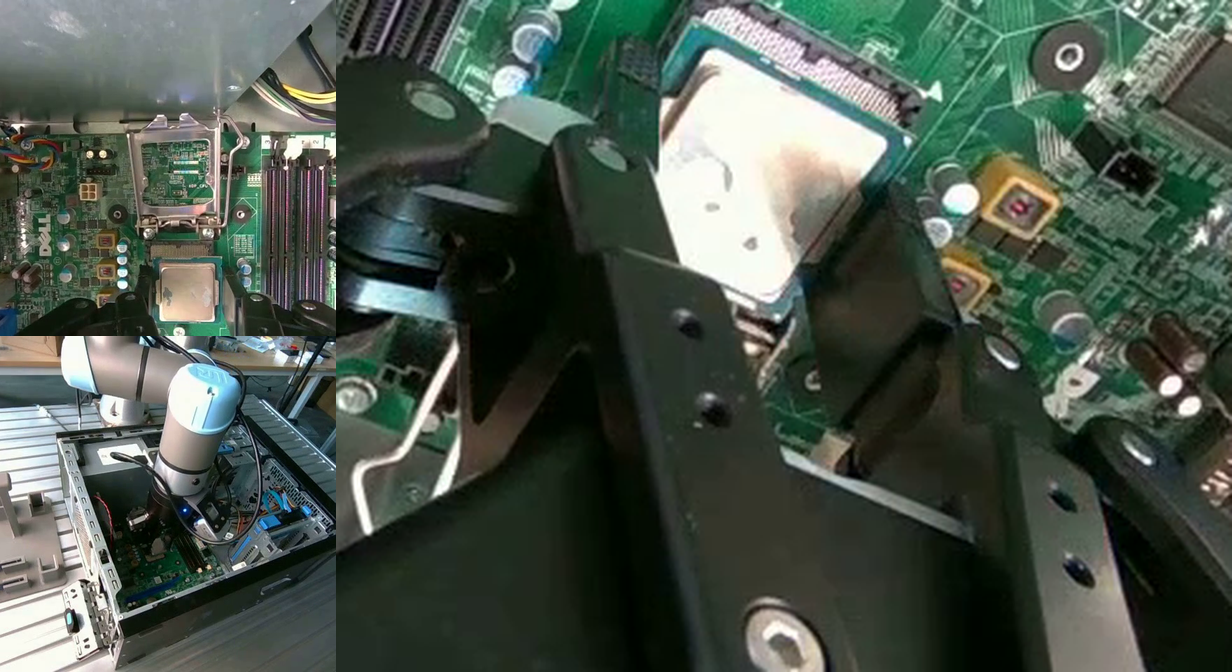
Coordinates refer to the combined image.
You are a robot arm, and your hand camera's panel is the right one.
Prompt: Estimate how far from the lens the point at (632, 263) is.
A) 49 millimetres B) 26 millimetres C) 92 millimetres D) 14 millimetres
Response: C

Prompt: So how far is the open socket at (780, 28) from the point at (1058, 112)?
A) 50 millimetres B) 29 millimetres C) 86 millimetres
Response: A

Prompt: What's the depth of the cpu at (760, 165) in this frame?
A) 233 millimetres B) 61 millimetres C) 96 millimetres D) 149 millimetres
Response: D

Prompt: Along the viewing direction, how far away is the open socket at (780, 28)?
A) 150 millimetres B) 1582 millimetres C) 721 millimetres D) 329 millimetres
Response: A

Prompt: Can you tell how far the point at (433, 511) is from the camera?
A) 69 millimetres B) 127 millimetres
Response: A

